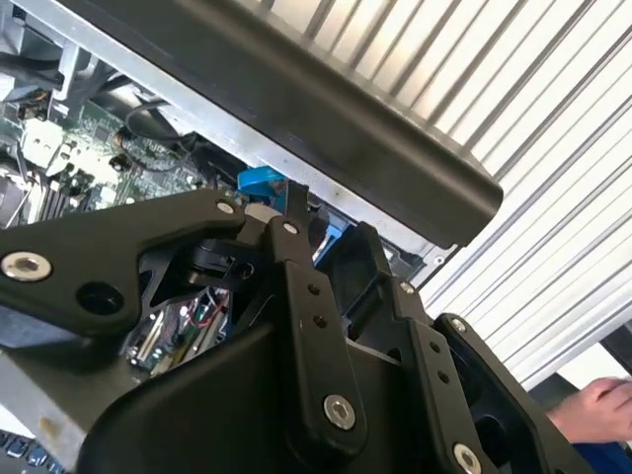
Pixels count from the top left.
Q: What distance separates pixel (148, 177) from the camera (centimeters)? Tell me briefly.
A: The image puts pixel (148, 177) at a depth of 35.5 centimetres.
Q: How distant is pixel (148, 177) from pixel (498, 113) (centimeters)? Tell me briefly.
A: The distance from pixel (498, 113) to pixel (148, 177) is 30.4 centimetres.
Q: How much distance lies between pixel (348, 280) and pixel (26, 35), point to point (centimeters)? Tell me briefly.
A: As the crow flies, pixel (348, 280) to pixel (26, 35) is 24.7 centimetres.
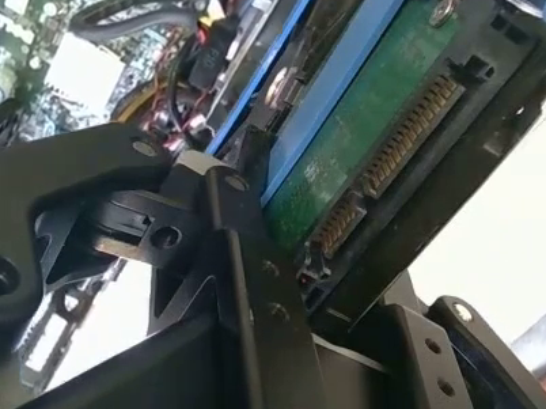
Q: What distance separates pixel (398, 185) from the camera (centimeters)? Tell me briefly.
A: The image puts pixel (398, 185) at a depth of 9.9 centimetres.
Q: How distant is pixel (404, 135) from pixel (397, 294) (centimeters)? Tell me briefly.
A: The distance from pixel (397, 294) to pixel (404, 135) is 3.8 centimetres.
Q: How much distance lies between pixel (264, 344) and pixel (175, 296), point to point (centimeters)? Tell me briefly.
A: As the crow flies, pixel (264, 344) to pixel (175, 296) is 3.4 centimetres.
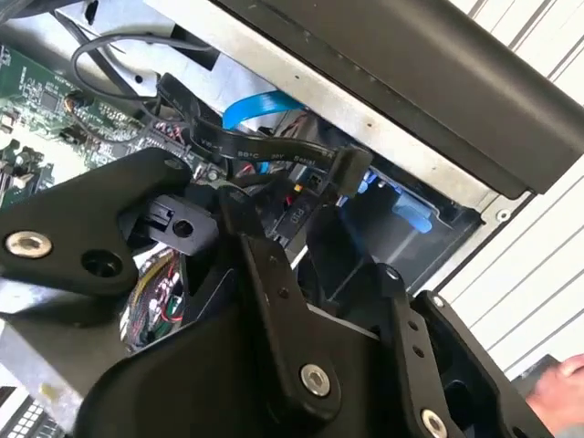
Q: What distance separates pixel (68, 328) from the camera (centimeters)? Tell me briefly.
A: The image puts pixel (68, 328) at a depth of 6.7 centimetres.
Q: How distant is pixel (458, 170) from pixel (68, 328) (centimeters)? Tell me briefly.
A: The distance from pixel (68, 328) to pixel (458, 170) is 12.2 centimetres.
Q: How much distance lies between pixel (392, 82) and pixel (75, 211), point to point (centimeters)? Tell me briefly.
A: As the crow flies, pixel (392, 82) to pixel (75, 211) is 9.5 centimetres.
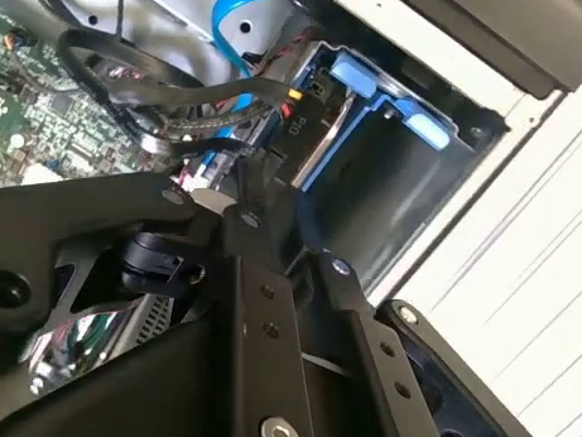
Q: What distance separates pixel (412, 327) from the camera (centimeters)? Tell me briefly.
A: The image puts pixel (412, 327) at a depth of 11.5 centimetres.
Q: How distant is pixel (572, 172) from pixel (487, 133) (centimeters)? Tell me briefly.
A: The distance from pixel (487, 133) to pixel (572, 172) is 20.8 centimetres.
Q: How much distance lies between pixel (380, 384) and pixel (412, 327), point to point (centimeters)? Tell me briefly.
A: As the crow flies, pixel (380, 384) to pixel (412, 327) is 3.3 centimetres.
